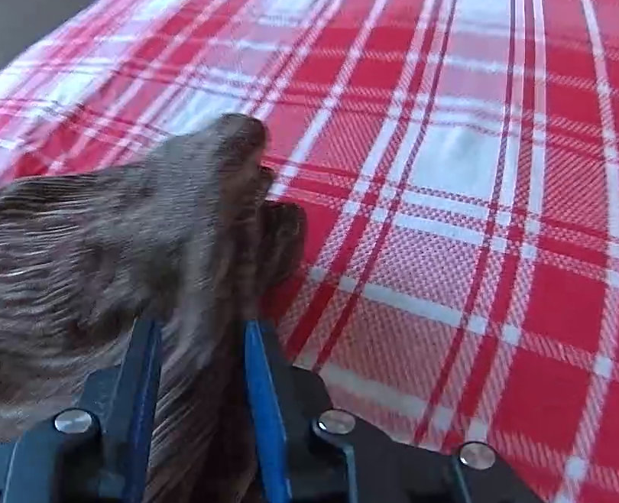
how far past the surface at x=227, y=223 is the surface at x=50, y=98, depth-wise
210 mm.
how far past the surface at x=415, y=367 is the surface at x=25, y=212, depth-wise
32 mm.
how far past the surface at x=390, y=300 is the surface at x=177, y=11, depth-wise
215 mm.
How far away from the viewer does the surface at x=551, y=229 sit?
176 mm.
